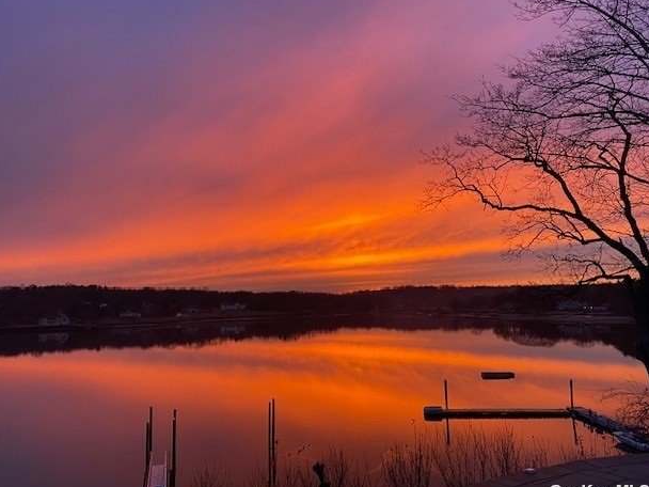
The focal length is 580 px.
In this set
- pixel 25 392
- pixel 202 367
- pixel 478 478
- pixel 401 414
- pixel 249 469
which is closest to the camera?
pixel 478 478

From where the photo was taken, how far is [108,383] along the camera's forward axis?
4465 centimetres

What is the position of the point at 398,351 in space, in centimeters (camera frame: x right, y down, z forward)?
(834, 1219, 6483)

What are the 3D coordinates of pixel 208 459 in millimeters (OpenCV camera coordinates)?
(-4402, 8217, 21842)

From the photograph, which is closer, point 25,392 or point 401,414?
point 401,414

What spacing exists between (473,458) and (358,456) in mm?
4588

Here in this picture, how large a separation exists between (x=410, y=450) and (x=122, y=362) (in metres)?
45.5

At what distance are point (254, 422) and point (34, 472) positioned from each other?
1044cm

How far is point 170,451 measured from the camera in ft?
76.4

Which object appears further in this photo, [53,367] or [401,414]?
[53,367]

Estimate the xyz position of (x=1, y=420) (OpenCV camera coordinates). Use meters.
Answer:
(-18.03, 9.87, 32.02)

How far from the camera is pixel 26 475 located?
21.4m

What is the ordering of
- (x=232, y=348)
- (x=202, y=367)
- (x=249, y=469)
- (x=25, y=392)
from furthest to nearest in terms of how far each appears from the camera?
(x=232, y=348) → (x=202, y=367) → (x=25, y=392) → (x=249, y=469)

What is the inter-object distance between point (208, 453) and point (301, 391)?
16.3 m

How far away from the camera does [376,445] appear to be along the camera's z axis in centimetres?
2316

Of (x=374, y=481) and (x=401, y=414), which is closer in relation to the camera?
(x=374, y=481)

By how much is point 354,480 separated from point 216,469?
656 cm

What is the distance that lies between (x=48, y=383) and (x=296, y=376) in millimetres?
19533

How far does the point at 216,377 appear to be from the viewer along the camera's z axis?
46.3 meters

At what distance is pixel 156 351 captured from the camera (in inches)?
2834

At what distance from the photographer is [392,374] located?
4578 cm

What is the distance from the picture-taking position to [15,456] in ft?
79.1

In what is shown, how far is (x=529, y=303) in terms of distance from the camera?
10.7 metres
